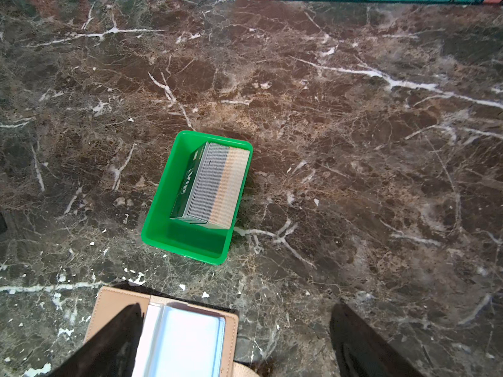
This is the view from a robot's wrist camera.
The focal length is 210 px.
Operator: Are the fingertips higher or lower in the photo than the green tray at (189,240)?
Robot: lower
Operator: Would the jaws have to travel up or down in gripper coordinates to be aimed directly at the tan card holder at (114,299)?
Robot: down
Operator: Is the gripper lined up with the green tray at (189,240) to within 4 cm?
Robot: no
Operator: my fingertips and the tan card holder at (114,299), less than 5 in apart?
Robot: no
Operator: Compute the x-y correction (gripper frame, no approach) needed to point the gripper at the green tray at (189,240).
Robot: left: 51 mm, then down: 73 mm
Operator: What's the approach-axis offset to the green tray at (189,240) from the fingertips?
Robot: 145 mm
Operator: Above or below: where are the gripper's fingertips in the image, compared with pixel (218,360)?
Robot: above
